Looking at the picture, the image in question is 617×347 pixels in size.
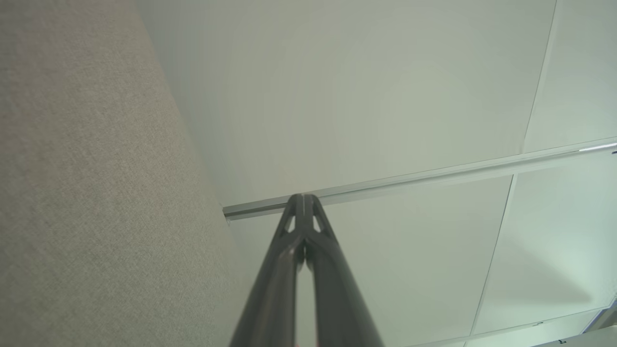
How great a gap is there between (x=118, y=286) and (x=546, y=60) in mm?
1015

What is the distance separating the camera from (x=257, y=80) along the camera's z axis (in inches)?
23.98

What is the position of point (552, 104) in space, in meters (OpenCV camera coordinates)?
(0.734, -0.241, 0.675)

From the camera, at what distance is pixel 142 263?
219mm

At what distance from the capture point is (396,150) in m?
0.73

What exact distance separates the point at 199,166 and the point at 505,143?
879 mm

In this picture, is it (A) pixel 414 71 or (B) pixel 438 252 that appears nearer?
(A) pixel 414 71

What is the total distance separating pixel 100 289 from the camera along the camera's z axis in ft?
0.57

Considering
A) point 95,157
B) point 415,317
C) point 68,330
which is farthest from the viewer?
point 415,317

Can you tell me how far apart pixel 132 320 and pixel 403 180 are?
2.492 ft

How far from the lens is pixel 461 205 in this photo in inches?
32.77

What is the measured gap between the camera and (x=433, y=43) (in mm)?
591

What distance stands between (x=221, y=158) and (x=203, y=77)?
0.22 metres

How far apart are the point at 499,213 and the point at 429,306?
532mm

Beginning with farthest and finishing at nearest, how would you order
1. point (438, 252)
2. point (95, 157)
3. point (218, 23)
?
point (438, 252)
point (218, 23)
point (95, 157)

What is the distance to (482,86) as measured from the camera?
2.120 ft

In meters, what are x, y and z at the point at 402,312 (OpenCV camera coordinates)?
(0.439, 0.602, 1.093)

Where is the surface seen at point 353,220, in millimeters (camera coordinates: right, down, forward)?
(160, 131, 840)

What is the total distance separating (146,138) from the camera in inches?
10.53

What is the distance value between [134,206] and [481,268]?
1237 millimetres

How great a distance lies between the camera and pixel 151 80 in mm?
310

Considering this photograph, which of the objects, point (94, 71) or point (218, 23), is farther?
point (218, 23)

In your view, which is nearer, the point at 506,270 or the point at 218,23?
the point at 218,23
